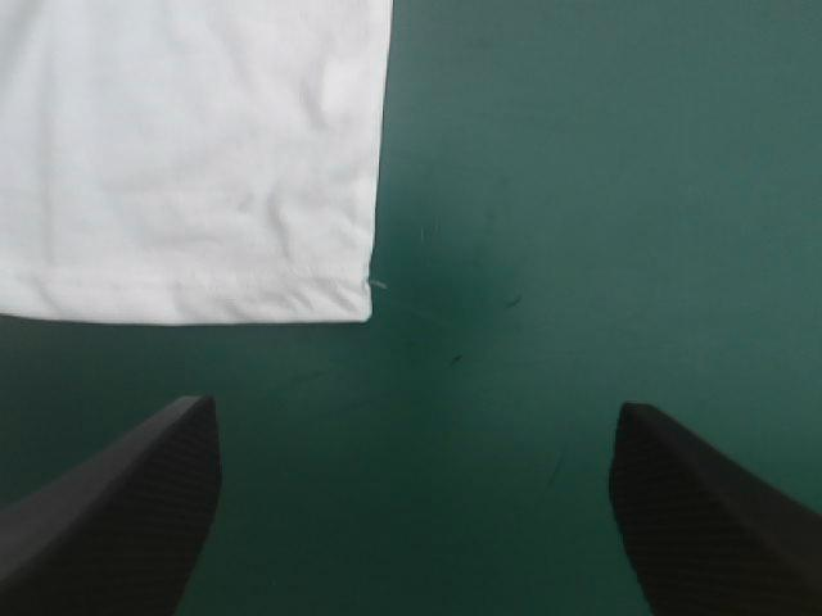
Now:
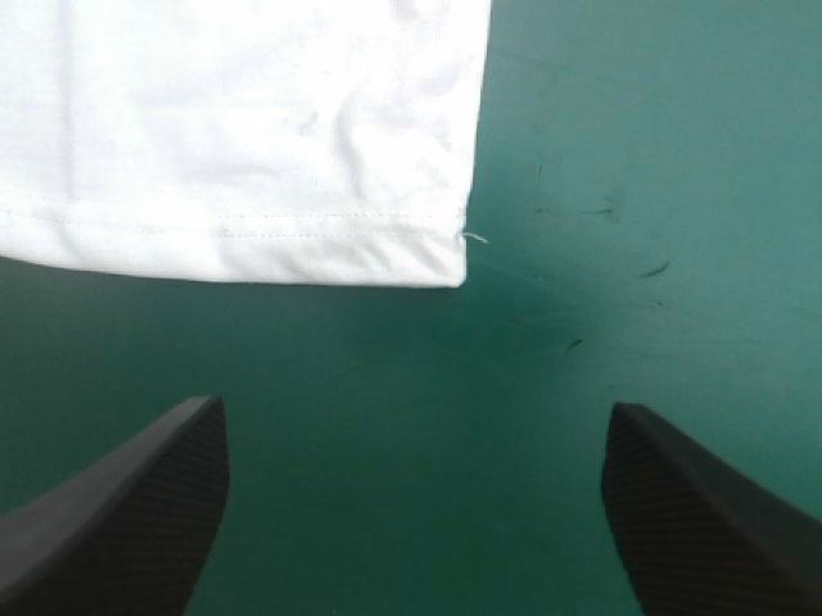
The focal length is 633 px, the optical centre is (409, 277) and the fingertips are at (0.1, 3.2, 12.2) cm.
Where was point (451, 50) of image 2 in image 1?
[353, 150]
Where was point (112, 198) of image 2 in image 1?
[85, 263]
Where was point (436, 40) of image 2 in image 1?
[341, 143]
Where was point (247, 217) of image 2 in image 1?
[197, 274]
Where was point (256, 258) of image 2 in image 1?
[205, 305]
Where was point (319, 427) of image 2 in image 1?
[262, 434]
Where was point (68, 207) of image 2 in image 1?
[48, 270]
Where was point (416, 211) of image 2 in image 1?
[331, 267]
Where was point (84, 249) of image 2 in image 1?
[61, 303]
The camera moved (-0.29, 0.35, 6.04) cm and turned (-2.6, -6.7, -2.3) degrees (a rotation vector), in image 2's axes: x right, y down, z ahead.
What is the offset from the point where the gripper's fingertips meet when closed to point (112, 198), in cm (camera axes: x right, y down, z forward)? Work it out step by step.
Match in image 1: (85, 263)
Lens distortion: small
Corrected for the turn = (85, 263) rotated by (2.6, 6.7, 2.3) degrees = (174, 225)
Disparity in x = 174 - 112 = 62 px
Pixels from centre = 174 - 409 = -235 px
Depth = (focal length * move right - pixels from centre * move ahead) / disparity = (633 * (-0.29) - (-235) * 6.04) / 62 = (-183.57 - (-1419.4)) / 62 = 1235.83 / 62 = 19.9 cm
Right of the camera = (x - centre x) * depth / focal length = (112 - 409) * 19.9 / 633 = -9.3 cm
Down from the camera = (y - centre y) * depth / focal length = (198 - 277) * 19.9 / 633 = -2.5 cm
Offset = (right, down, depth) - fingertips = (-9.3, -2.5, 19.9) - (0.1, 3.2, 12.2) = (-9.4, -5.7, 7.7) cm
Between the fingers? no
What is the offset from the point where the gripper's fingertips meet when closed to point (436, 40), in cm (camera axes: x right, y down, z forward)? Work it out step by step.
Match in image 1: (341, 143)
Lens distortion: small
Corrected for the turn = (341, 143) rotated by (2.6, 6.7, 2.3) degrees = (421, 112)
Disparity in y = 112 - 40 = 72 px
Pixels from centre = 112 - 277 = -165 px
Depth = (focal length * move down - pixels from centre * move ahead) / disparity = (633 * 0.35 - (-165) * 6.04) / 72 = (221.55 - (-996.6)) / 72 = 1218.15 / 72 = 16.9 cm
Right of the camera = (x - centre x) * depth / focal length = (436 - 409) * 16.9 / 633 = 0.7 cm
Down from the camera = (y - centre y) * depth / focal length = (40 - 277) * 16.9 / 633 = -6.3 cm
Offset = (right, down, depth) - fingertips = (0.7, -6.3, 16.9) - (0.1, 3.2, 12.2) = (0.6, -9.5, 4.7) cm
Between the fingers? no
